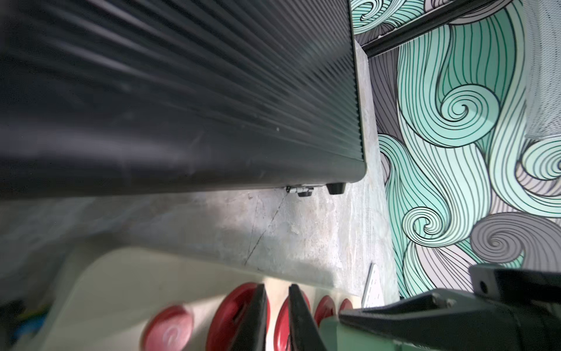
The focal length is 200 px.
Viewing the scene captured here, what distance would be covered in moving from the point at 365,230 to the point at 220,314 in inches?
13.81

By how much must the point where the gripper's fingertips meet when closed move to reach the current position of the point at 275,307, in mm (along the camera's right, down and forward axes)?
(-1, 18, 17)

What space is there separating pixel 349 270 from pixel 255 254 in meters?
0.204

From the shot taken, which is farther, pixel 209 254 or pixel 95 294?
pixel 209 254

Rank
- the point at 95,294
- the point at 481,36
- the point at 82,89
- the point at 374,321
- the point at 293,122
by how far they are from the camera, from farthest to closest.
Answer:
the point at 481,36, the point at 374,321, the point at 293,122, the point at 95,294, the point at 82,89

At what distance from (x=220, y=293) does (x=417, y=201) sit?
0.666 metres

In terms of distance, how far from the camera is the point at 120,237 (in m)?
0.084

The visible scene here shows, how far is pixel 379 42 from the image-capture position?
55.1 cm

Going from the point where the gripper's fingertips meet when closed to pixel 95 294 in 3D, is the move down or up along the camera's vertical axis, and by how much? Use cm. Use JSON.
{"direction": "up", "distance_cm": 2.0}

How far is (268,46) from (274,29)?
11 millimetres

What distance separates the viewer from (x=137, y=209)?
0.090 m

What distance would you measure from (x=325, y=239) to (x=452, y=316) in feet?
0.468

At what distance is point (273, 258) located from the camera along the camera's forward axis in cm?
16.0

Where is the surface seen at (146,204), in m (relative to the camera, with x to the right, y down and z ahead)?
(-0.062, 0.011, 0.093)

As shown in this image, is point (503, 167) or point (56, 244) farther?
point (503, 167)

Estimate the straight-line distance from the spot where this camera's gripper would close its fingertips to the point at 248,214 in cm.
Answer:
5.9

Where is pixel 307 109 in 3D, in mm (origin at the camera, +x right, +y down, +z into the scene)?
(15, -32, 97)

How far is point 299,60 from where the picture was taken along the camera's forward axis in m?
0.096

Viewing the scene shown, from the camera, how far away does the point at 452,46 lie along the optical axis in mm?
488

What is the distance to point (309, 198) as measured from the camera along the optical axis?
0.708ft

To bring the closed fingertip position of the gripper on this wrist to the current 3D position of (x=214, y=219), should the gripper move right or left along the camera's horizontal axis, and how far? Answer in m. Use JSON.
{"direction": "left", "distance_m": 0.038}

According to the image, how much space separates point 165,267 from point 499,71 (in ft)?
2.356

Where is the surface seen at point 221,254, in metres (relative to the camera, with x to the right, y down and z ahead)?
(-0.035, 0.044, 0.123)

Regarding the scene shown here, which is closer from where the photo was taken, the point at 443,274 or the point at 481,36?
the point at 481,36

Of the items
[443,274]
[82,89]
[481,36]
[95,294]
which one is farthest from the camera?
[443,274]

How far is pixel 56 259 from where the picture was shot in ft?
0.228

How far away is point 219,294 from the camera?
0.086m
